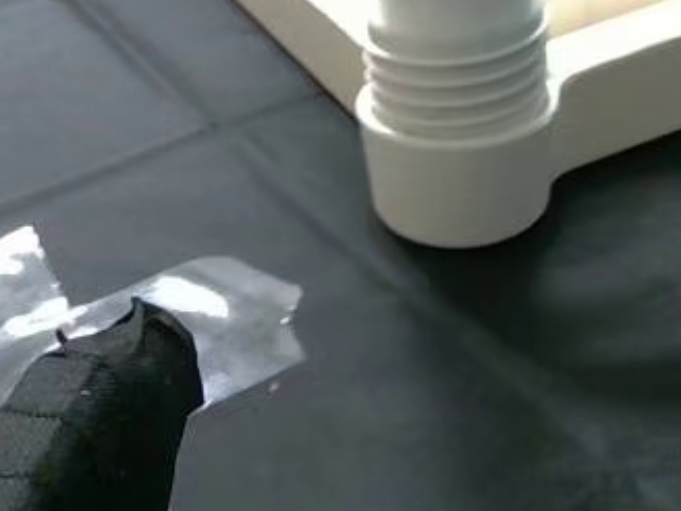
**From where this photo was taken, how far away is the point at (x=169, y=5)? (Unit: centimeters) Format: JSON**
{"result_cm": 42.3}

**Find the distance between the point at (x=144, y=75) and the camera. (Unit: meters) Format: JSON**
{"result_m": 0.364}

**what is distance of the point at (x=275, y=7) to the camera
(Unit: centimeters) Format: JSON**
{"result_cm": 35.8}

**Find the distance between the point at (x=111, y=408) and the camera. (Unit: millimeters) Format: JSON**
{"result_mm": 80}

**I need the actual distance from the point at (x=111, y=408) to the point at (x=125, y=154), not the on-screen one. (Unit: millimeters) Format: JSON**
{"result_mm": 245}

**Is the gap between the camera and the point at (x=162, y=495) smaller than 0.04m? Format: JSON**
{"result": false}

